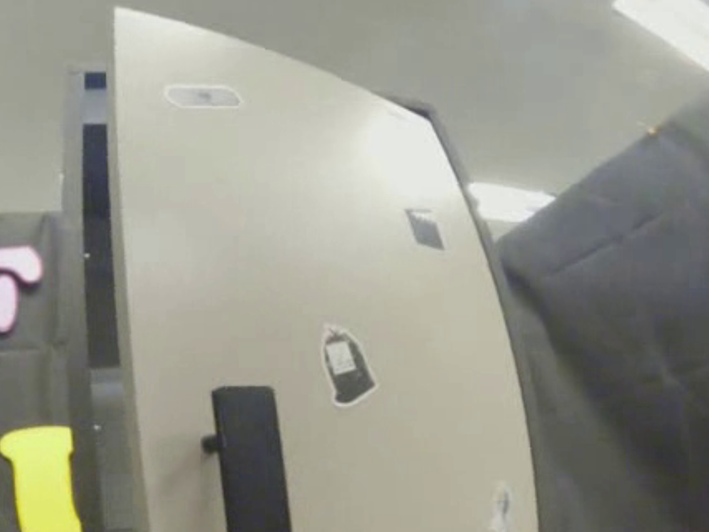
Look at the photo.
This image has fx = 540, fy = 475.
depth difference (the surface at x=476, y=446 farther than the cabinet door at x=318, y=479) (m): 0.098
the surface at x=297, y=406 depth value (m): 0.274
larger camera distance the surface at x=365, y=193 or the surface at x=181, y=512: surface at x=365, y=193
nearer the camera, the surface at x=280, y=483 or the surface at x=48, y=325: surface at x=280, y=483
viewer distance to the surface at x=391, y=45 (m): 2.258
